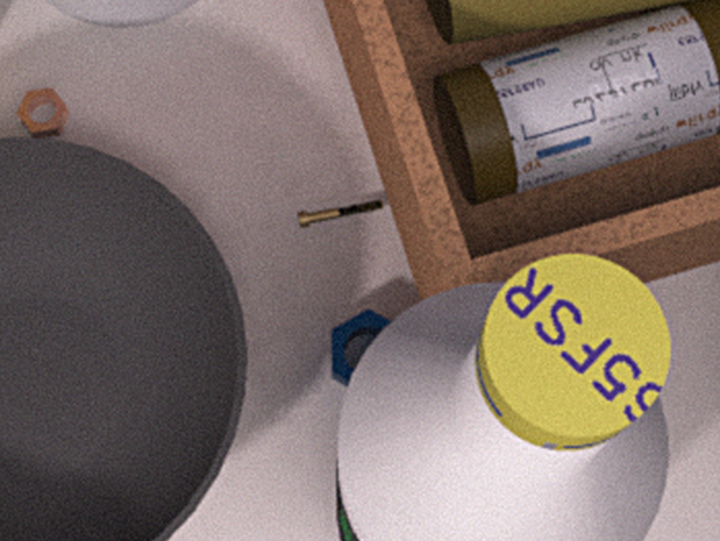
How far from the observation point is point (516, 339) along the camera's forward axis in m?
0.260

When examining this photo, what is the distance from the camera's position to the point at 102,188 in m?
0.542

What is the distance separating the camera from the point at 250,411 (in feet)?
1.836

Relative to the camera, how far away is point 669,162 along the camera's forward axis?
58.1cm

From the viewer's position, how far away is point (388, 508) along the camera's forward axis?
0.353m

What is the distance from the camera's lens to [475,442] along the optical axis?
1.001ft

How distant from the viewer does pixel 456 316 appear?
352 mm

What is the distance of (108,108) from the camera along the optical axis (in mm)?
586
